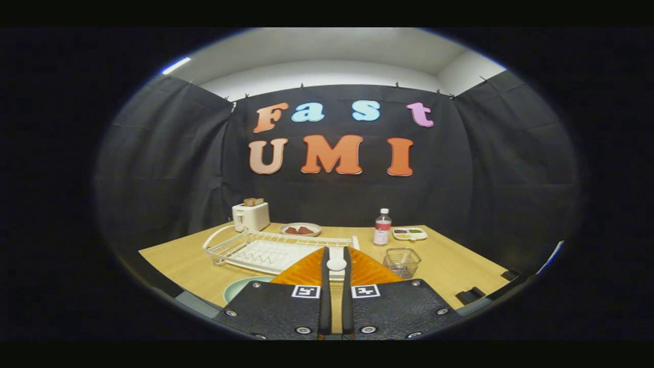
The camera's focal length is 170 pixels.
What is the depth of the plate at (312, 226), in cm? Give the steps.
True span ≈ 20.5 cm
Opposite edges: (280, 228), (321, 230)
Span in the image = √((321 - 280)² + (230 - 228)²) = 41 px
Depth = focal length × true span / span in the image = 170 × 20.5 / 41 = 85.0 cm
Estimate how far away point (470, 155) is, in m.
0.81
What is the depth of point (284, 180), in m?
0.99
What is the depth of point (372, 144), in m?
0.93
